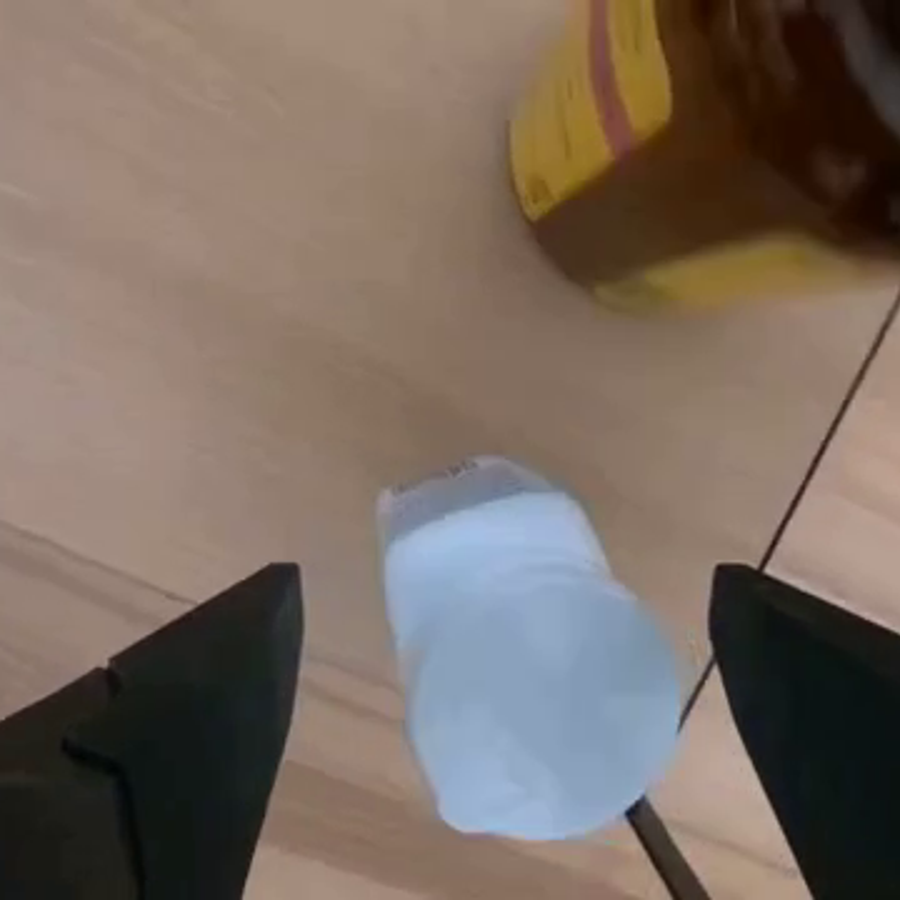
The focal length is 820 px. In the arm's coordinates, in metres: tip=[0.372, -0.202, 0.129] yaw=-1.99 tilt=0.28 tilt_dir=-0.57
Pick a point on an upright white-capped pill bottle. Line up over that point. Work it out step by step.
Upright white-capped pill bottle: at (526, 656)
Spot straight below the gripper: (514, 589)
Gap right in the picture ≈ 0.002 m
Gap up in the picture ≈ -0.009 m
Picture right, in the arm's axes = (cos(yaw), sin(yaw)) = (cos(-1.99), sin(-1.99)) = (-0.407, -0.913)
Picture up, in the arm's axes = (-sin(yaw), cos(yaw)) = (0.913, -0.407)
Move = gap right · picture right + gap up · picture up = 0.002 · (-0.407, -0.913) + (-0.009) · (0.913, -0.407) = (-0.009, 0.002) m
New position = tip + move = (0.372, -0.202) + (-0.009, 0.002) = (0.363, -0.200) m
Length of the move = √((-0.009)² + 0.002²) = 0.009 m
Already lined up (within 0.02 m)? 0.009 < 0.02, so yes
